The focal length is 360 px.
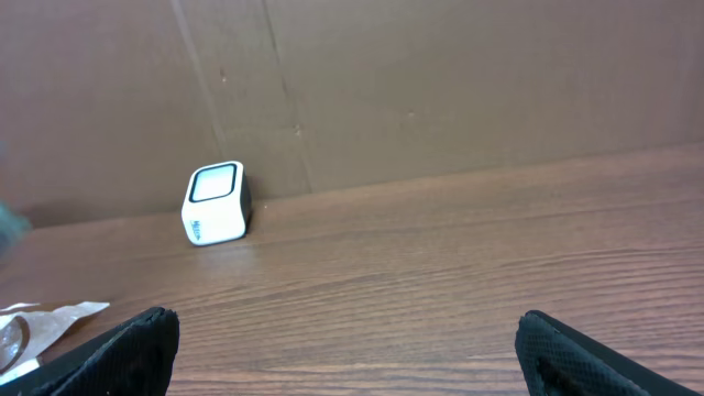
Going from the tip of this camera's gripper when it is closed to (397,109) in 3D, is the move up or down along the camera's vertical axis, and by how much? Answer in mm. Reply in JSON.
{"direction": "up", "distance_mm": 177}

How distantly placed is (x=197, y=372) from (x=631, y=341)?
36.9 centimetres

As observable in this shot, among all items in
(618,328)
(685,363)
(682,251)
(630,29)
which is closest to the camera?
(685,363)

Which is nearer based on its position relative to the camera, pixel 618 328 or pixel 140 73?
pixel 618 328

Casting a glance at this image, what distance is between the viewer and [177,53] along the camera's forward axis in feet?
1.89

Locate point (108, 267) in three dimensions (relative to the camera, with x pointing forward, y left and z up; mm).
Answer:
(540, 367, -109)

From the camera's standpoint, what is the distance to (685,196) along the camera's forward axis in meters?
0.44

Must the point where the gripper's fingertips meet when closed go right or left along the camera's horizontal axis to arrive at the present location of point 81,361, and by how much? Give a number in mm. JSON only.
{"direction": "left", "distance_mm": 48}

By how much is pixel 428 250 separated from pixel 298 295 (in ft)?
0.53

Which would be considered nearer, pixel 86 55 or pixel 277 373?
pixel 277 373

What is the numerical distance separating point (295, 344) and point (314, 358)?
1.04 inches

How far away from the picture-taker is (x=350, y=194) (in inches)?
24.37

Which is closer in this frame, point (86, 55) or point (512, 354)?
point (512, 354)

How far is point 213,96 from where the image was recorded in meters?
0.60

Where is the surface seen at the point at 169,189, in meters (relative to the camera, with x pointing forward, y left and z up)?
(0.692, 0.348, 0.013)

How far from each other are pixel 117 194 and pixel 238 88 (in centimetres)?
35.1

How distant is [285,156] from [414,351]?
0.42 m

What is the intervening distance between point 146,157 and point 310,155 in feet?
1.03

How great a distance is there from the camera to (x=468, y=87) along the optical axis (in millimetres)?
558

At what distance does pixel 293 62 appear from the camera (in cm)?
56.6

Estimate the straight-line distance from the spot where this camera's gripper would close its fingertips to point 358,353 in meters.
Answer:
0.24

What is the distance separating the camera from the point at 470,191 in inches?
21.54

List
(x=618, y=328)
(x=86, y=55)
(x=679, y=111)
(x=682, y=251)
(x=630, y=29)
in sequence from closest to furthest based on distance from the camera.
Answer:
(x=618, y=328) < (x=682, y=251) < (x=630, y=29) < (x=679, y=111) < (x=86, y=55)

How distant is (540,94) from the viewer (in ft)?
1.81

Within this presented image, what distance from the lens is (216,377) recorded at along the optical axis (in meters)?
0.32

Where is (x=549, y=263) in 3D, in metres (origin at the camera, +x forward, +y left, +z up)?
(0.373, -0.211, -0.070)

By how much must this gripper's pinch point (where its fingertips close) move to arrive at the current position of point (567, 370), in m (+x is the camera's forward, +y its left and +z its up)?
(-0.021, -0.046, -0.001)
